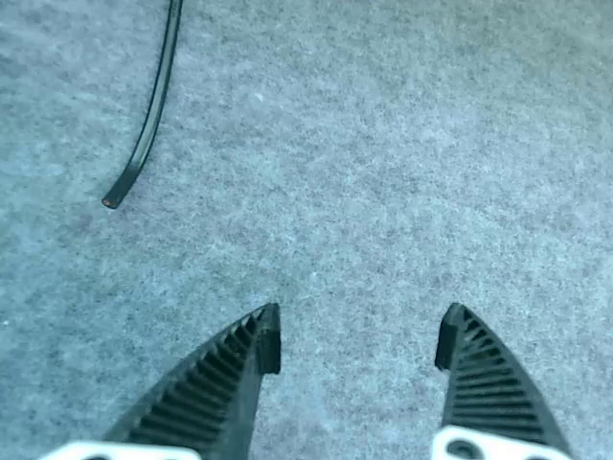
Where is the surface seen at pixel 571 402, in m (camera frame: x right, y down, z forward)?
(0.108, 0.073, 0.185)

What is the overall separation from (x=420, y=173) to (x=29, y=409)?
0.173 m

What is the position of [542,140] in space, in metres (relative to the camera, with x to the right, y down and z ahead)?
(0.120, -0.049, 0.232)

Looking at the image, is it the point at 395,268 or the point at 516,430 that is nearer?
the point at 516,430

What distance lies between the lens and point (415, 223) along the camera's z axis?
19.2 cm

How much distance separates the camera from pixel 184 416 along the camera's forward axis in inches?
3.25

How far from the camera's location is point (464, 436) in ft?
0.243

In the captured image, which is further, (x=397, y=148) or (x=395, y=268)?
(x=397, y=148)

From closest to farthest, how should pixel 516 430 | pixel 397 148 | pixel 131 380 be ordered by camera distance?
pixel 516 430 → pixel 131 380 → pixel 397 148

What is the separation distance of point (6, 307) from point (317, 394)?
10.8 centimetres

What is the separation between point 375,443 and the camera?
0.157m

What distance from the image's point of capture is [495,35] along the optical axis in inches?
9.77

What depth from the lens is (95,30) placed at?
179 mm

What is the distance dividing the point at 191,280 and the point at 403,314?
0.279 ft

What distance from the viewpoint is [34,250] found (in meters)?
0.147

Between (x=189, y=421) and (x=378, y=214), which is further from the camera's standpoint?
(x=378, y=214)

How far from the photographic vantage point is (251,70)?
0.194m

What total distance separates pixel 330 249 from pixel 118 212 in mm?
82

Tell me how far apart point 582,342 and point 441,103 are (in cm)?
13.1

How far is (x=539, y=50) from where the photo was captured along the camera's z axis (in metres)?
0.255

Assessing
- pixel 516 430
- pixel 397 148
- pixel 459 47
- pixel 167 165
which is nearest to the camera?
pixel 516 430

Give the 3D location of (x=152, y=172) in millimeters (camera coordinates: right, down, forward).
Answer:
(-64, -23, 167)

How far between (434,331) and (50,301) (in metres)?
0.142
